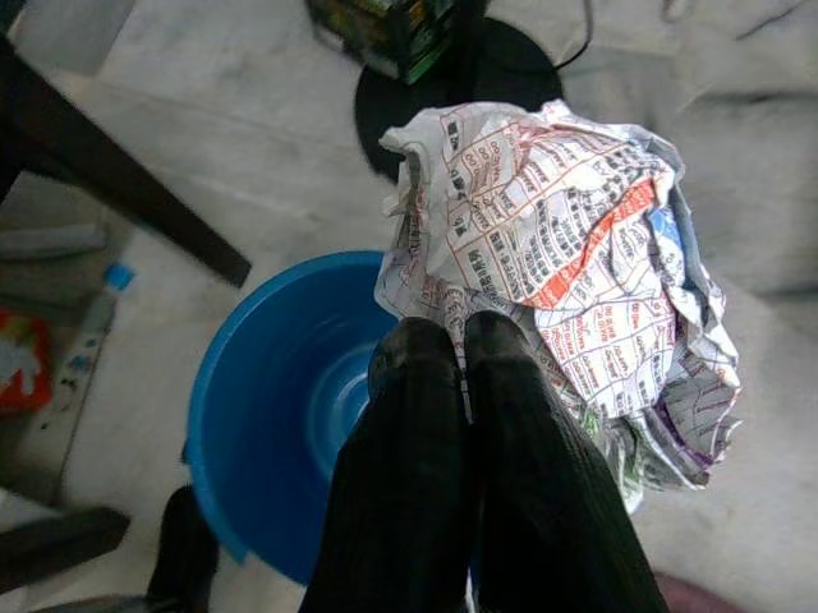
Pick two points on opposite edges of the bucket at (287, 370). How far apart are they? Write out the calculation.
Physical size: about 22.8 cm
Edges: (228, 551), (326, 255)
Size in pixels = sqrt((326 - 228)^2 + (551 - 255)^2) = 312 px
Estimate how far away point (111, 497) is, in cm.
64.3
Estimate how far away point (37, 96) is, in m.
0.318
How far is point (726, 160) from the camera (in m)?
0.669
